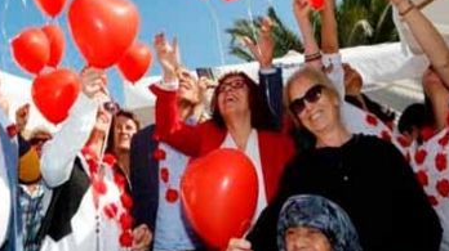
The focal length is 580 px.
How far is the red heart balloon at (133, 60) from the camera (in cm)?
489.1
